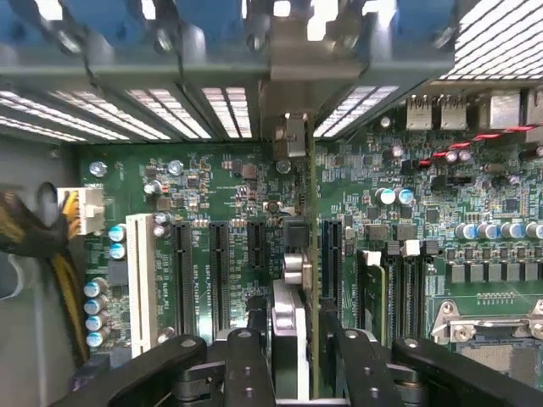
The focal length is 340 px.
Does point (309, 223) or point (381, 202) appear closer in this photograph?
point (309, 223)

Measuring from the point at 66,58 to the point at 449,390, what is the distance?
12.1 centimetres

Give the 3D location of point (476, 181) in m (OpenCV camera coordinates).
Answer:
(0.115, -0.015, 0.186)

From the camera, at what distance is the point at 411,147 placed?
18.4 centimetres

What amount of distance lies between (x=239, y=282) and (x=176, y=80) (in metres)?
0.13

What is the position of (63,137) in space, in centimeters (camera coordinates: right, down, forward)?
(-9.8, -3.3, 15.6)

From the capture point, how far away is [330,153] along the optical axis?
18.3 cm

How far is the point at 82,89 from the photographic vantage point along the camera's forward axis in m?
0.08

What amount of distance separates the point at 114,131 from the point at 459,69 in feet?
0.49

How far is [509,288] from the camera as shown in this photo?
18.9cm

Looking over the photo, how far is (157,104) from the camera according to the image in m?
0.10

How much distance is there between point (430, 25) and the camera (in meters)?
0.07

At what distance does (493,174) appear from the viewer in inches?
7.34

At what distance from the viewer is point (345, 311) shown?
187 mm

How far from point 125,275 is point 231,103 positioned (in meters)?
0.12

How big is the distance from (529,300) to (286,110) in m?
0.18

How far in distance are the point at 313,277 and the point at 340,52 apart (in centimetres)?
7.9

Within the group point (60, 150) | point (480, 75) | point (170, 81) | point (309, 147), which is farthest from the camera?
point (60, 150)

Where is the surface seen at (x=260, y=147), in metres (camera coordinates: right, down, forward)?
(-0.006, -0.033, 0.182)

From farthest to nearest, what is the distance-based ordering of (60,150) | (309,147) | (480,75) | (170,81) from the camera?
(60,150) > (480,75) > (309,147) > (170,81)

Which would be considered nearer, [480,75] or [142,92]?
[142,92]

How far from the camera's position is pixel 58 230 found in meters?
0.14

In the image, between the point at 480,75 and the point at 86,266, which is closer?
the point at 480,75
